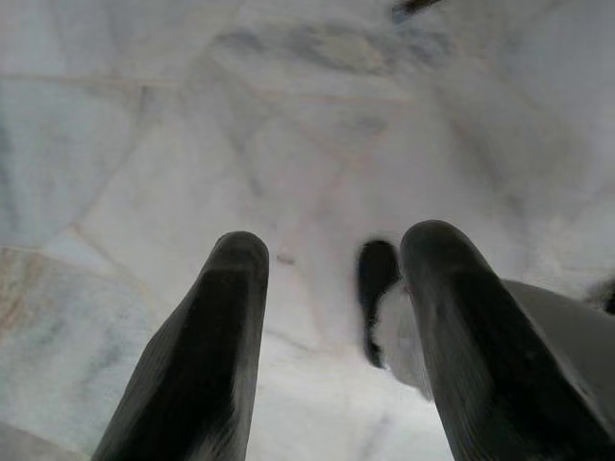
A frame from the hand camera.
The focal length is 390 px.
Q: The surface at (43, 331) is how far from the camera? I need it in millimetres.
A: 686 mm
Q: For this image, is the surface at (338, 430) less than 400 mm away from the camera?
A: nope
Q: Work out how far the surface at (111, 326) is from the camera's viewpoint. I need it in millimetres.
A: 670 mm
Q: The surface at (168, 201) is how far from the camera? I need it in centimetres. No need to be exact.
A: 66 cm
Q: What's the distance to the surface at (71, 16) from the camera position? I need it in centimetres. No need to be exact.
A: 75 cm
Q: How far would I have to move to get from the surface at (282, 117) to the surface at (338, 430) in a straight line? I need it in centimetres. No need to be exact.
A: 52 cm
